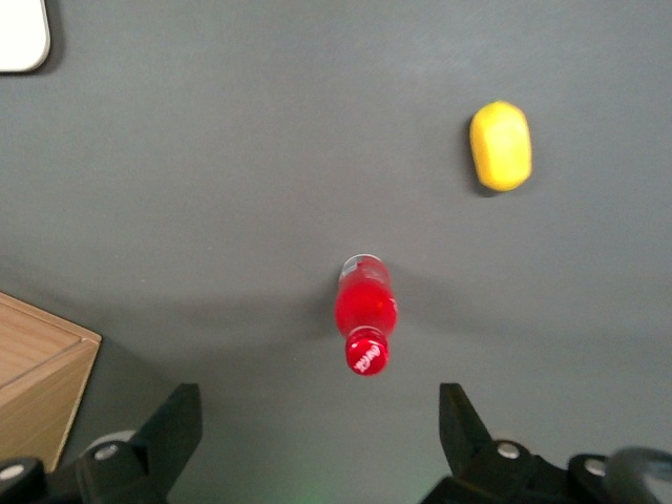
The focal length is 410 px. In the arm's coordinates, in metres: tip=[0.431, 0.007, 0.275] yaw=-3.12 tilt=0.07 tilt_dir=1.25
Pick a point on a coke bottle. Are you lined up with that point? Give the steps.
Coke bottle: pixel (364, 313)
Spot straight below the gripper: (339, 250)
Gap right in the picture ≈ 0.023 m
Gap up in the picture ≈ -0.018 m
Picture right, in the arm's axes = (cos(yaw), sin(yaw)) = (cos(-3.12), sin(-3.12)) = (-1.000, -0.022)
Picture up, in the arm's axes = (-sin(yaw), cos(yaw)) = (0.022, -1.000)
Move = gap right * picture right + gap up * picture up = 0.023 * (-1.000, -0.022) + (-0.018) * (0.022, -1.000) = (-0.023, 0.017) m
New position = tip + move = (0.431, 0.007) + (-0.023, 0.017) = (0.408, 0.024) m
Length of the move = sqrt((-0.023)^2 + 0.017^2) = 0.029 m
Lined up (within 0.02 m)? 0.029 >= 0.02, so no
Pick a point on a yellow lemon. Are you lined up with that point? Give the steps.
Yellow lemon: pixel (500, 145)
Spot straight below the gripper: (339, 250)
Gap right in the picture ≈ 0.150 m
Gap up in the picture ≈ 0.104 m
Picture right, in the arm's axes = (cos(yaw), sin(yaw)) = (cos(-3.12), sin(-3.12)) = (-1.000, -0.022)
Picture up, in the arm's axes = (-sin(yaw), cos(yaw)) = (0.022, -1.000)
Move = gap right * picture right + gap up * picture up = 0.150 * (-1.000, -0.022) + 0.104 * (0.022, -1.000) = (-0.148, -0.107) m
New position = tip + move = (0.431, 0.007) + (-0.148, -0.107) = (0.283, -0.100) m
Length of the move = sqrt((-0.148)^2 + (-0.107)^2) = 0.183 m
Lined up (within 0.02 m)? 0.183 >= 0.02, so no
